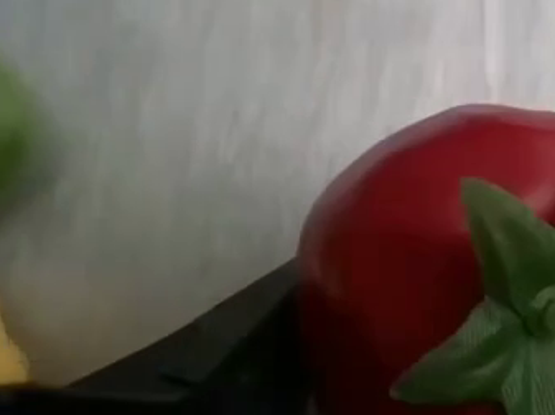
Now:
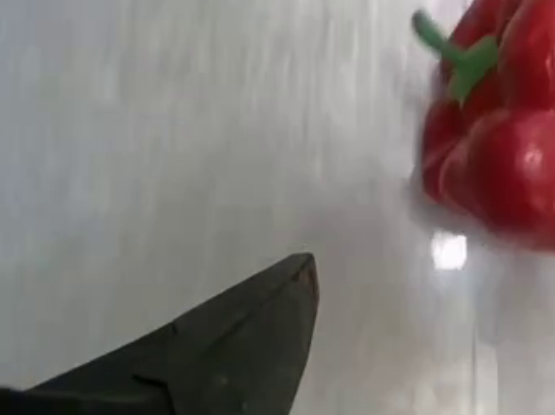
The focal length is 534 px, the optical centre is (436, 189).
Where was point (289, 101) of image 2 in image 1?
out of view
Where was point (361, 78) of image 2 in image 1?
out of view
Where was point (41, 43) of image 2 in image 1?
out of view
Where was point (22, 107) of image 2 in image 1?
out of view
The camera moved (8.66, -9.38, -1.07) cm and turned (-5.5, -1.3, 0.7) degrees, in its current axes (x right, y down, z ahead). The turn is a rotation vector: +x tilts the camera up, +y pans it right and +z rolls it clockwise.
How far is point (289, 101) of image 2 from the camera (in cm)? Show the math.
Same point in image 1: out of view, so can't triangulate
Estimated depth ≈ 15.5 cm
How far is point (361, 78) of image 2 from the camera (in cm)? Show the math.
Same point in image 1: out of view, so can't triangulate
Estimated depth ≈ 15.8 cm
